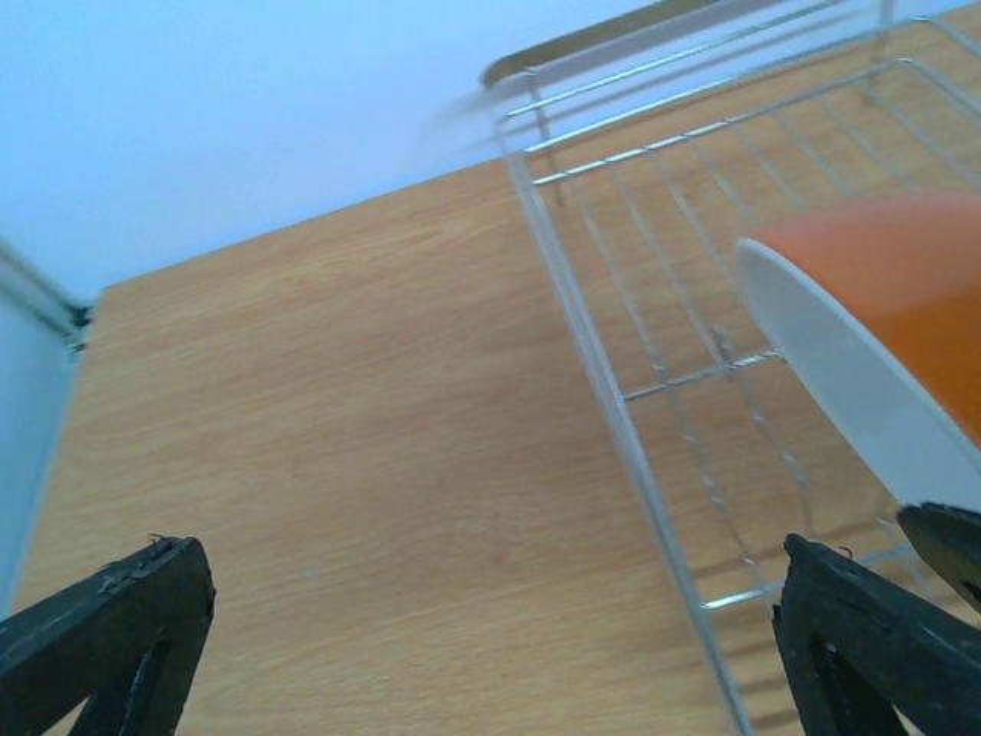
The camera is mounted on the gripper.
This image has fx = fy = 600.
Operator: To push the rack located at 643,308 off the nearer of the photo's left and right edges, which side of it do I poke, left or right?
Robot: Left.
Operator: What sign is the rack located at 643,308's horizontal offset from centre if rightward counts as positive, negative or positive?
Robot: Positive.
